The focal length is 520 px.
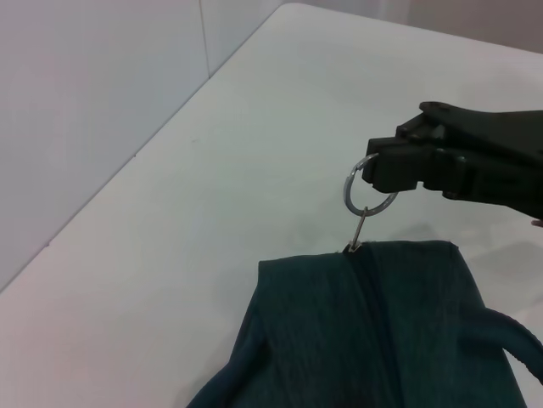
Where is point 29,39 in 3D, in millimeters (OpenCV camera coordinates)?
(-169, -119, 373)

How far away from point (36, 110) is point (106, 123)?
0.280 feet

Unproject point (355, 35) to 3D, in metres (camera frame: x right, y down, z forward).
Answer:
(0.118, -0.227, 0.692)

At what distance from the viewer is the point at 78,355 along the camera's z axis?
0.400 meters

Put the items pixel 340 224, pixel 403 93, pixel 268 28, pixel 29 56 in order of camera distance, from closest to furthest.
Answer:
pixel 29 56 → pixel 340 224 → pixel 403 93 → pixel 268 28

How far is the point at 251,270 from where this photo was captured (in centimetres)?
45.0

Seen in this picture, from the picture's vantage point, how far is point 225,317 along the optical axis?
42.0 centimetres

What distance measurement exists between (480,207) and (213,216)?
25.3 cm

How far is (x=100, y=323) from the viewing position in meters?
0.418

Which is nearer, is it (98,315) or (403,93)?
(98,315)

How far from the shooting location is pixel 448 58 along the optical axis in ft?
2.145

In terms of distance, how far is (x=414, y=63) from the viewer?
0.649m

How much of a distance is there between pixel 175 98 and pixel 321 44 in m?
0.221

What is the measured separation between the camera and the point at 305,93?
2.008ft

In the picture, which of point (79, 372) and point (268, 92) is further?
point (268, 92)

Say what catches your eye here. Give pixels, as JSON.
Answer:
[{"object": "bag", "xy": [364, 331]}]

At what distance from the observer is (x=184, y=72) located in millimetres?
572

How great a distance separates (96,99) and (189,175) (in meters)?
0.116
